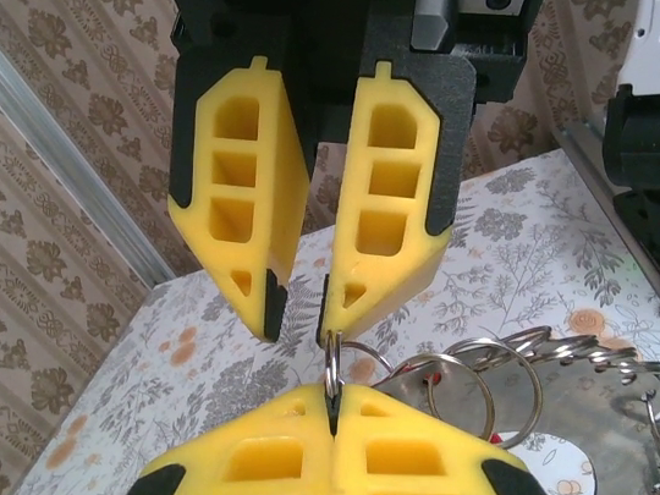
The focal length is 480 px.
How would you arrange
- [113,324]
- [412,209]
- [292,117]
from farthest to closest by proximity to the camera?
[113,324] > [292,117] > [412,209]

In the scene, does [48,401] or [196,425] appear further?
[48,401]

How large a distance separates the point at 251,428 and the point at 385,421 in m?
0.021

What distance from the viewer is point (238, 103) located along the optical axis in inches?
4.46

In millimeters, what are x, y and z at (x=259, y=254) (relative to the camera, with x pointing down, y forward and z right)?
(2, 110, -16)

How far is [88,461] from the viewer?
1.790 ft

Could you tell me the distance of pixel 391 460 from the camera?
2.91 inches

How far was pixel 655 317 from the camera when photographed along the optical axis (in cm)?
36.9

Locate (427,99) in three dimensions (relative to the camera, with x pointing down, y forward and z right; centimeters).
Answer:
(-3.3, 10.6, 2.2)

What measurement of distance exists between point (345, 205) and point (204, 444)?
0.057 metres

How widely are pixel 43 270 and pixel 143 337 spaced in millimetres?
186

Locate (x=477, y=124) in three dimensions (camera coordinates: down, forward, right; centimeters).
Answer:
(-17.6, 67.5, 21.0)

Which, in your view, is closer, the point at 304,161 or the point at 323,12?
the point at 323,12

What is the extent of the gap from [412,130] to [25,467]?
2.397ft

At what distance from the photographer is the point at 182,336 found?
0.676 metres

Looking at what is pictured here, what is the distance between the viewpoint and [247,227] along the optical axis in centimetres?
12.0

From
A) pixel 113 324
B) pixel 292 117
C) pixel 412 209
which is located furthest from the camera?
pixel 113 324

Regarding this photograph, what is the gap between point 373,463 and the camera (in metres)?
0.073

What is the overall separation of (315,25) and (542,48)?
59.6 cm

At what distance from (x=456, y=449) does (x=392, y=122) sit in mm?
72

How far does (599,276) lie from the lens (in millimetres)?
424

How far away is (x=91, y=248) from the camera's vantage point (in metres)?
0.816

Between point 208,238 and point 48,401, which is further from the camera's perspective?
point 48,401
